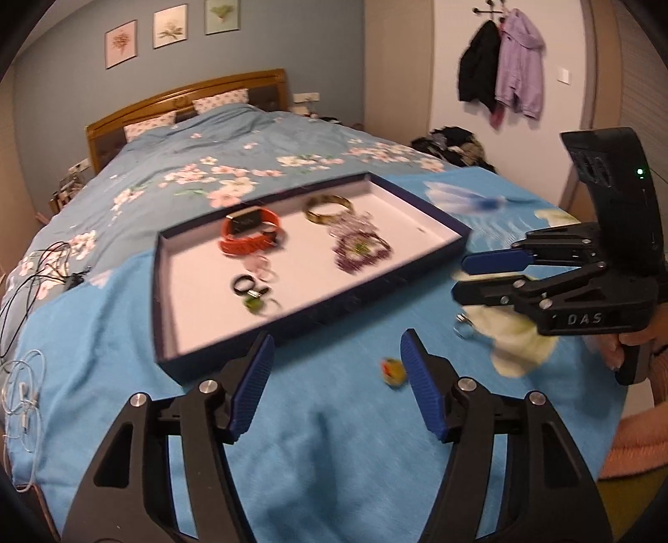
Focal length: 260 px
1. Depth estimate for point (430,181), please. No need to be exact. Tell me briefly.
41 centimeters or so.
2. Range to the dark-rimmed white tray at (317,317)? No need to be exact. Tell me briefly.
18 centimeters, roughly.
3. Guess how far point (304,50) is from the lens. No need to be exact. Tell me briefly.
About 168 centimeters from the camera.
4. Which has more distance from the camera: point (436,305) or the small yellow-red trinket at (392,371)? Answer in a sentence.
Point (436,305) is the more distant one.
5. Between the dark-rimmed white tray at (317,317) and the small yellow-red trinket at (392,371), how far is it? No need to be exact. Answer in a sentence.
The distance is about 6 centimeters.
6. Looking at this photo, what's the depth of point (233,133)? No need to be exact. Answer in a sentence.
Point (233,133) sits about 130 centimeters away.
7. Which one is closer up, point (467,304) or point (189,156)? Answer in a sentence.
Point (467,304) is nearer.
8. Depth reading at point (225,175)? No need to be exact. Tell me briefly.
60 centimeters, roughly.
